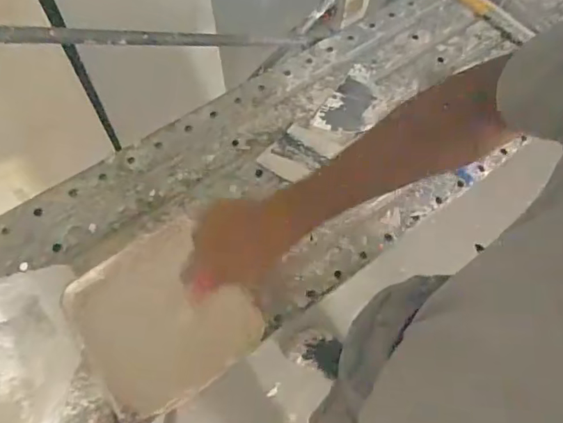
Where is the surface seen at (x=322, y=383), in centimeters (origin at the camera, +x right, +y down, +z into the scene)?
(11.0, 45.6, 142.6)

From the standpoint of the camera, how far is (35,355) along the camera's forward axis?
0.668 metres

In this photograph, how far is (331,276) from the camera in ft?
2.477

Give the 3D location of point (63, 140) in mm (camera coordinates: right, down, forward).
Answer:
(-449, -148, 1043)

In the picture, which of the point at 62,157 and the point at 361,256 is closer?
the point at 361,256

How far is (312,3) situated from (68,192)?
37.69 inches

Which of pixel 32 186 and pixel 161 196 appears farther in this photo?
pixel 32 186

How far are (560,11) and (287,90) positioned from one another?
558 millimetres

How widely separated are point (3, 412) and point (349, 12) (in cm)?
138.4

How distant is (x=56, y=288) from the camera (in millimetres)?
657

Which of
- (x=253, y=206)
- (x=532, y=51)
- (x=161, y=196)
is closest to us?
(x=532, y=51)

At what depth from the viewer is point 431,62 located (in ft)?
2.962

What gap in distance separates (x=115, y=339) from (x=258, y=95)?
1.473ft

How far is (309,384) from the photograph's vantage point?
4.696 feet

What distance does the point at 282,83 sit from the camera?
885 mm

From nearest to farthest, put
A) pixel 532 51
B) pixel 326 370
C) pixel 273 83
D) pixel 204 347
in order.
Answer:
pixel 532 51, pixel 204 347, pixel 273 83, pixel 326 370

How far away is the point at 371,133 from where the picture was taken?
0.535m

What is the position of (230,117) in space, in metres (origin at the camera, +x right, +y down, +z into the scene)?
(-0.086, -0.160, 0.853)

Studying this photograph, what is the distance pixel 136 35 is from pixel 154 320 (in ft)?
1.246

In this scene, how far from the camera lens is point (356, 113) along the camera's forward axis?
86.5cm

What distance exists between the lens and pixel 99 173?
81.1 centimetres

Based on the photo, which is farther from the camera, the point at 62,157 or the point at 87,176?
the point at 62,157

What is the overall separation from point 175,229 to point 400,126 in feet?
1.056
